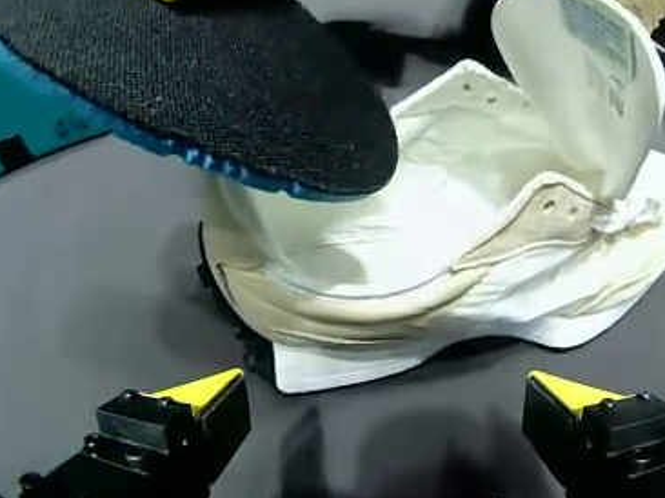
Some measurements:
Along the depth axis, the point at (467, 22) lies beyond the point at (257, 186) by 31.7 cm.
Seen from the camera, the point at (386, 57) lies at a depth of 35.7 cm.
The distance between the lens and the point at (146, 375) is 20.5 cm.
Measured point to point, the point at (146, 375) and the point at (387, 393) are 14.3 cm apart.
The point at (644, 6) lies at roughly 128.5 cm from the camera.
